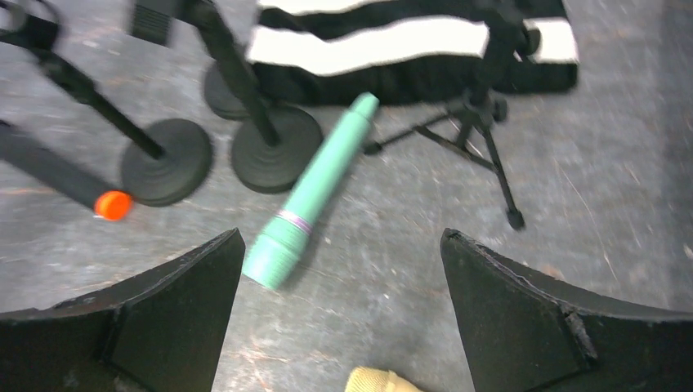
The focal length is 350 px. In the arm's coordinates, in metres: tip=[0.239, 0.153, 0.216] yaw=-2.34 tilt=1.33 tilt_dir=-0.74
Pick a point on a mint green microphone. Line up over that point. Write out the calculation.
Mint green microphone: at (275, 253)
Where the gripper would land: (369, 305)
Gap right in the image ≈ -0.079 m
Gap up in the image ≈ 0.040 m
Image right, in the arm's axes = (cos(yaw), sin(yaw)) = (cos(-2.34), sin(-2.34)) = (-0.696, -0.718)
Image up, in the arm's axes = (-sin(yaw), cos(yaw)) = (0.718, -0.696)
Move = gap right · image right + gap up · image up = -0.079 · (-0.696, -0.718) + 0.040 · (0.718, -0.696) = (0.084, 0.029) m
Goal = tip + move = (0.239, 0.153) + (0.084, 0.029) = (0.323, 0.182) m
Distance to move = √(0.084² + 0.029²) = 0.089 m
Already lined up (within 0.02 m)? 0.089 ≥ 0.02, so no
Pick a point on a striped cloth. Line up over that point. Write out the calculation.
Striped cloth: at (333, 49)
Where the gripper would land: (369, 305)
Gap right in the image ≈ -0.033 m
Gap up in the image ≈ 0.291 m
Image right, in the arm's axes = (cos(yaw), sin(yaw)) = (cos(-2.34), sin(-2.34)) = (-0.696, -0.718)
Image up, in the arm's axes = (-sin(yaw), cos(yaw)) = (0.718, -0.696)
Move = gap right · image right + gap up · image up = -0.033 · (-0.696, -0.718) + 0.291 · (0.718, -0.696) = (0.232, -0.179) m
Goal = tip + move = (0.239, 0.153) + (0.232, -0.179) = (0.471, -0.026) m
Distance to move = √(0.232² + (-0.179)²) = 0.293 m
Already lined up (within 0.02 m)? 0.293 ≥ 0.02, so no
